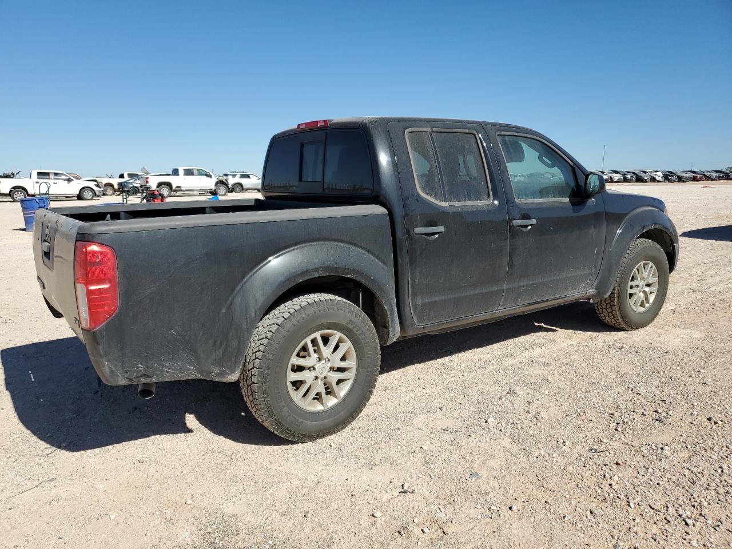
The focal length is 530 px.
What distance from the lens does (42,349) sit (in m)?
4.75

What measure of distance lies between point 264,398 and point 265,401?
0.02 metres

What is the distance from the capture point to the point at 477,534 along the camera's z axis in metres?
2.35

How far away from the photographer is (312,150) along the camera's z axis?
413 centimetres

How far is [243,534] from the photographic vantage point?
2398 mm

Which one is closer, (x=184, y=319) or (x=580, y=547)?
(x=580, y=547)

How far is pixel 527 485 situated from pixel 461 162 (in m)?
2.22

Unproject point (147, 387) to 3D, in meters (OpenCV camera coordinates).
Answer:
(-1.18, 0.61, 2.86)

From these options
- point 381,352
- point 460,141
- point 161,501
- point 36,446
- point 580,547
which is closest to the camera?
point 580,547

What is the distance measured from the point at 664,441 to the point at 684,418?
38cm

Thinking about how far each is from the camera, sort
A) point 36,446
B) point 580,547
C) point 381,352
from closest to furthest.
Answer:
point 580,547 < point 36,446 < point 381,352

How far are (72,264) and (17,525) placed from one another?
4.05 feet

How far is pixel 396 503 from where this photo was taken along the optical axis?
259cm

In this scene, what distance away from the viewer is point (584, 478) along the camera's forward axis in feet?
8.91

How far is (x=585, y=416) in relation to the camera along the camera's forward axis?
340 centimetres

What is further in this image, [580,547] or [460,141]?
[460,141]

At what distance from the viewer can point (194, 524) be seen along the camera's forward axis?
247cm

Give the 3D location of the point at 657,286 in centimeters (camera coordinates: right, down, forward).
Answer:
(288, 12, 522)

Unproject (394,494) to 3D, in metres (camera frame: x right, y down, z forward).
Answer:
(0.14, 1.10, 2.66)

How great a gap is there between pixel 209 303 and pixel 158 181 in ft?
109

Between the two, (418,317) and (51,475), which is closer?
(51,475)

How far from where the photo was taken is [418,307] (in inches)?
142

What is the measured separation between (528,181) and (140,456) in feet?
11.0
